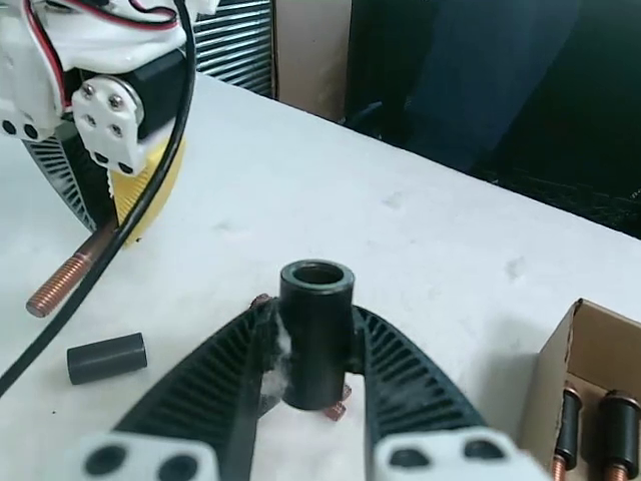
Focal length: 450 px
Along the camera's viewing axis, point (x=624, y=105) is 513 millimetres out.
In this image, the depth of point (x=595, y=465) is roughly 227 millimetres.
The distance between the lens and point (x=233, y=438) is 84 millimetres.
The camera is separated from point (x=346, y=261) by 322 millimetres.
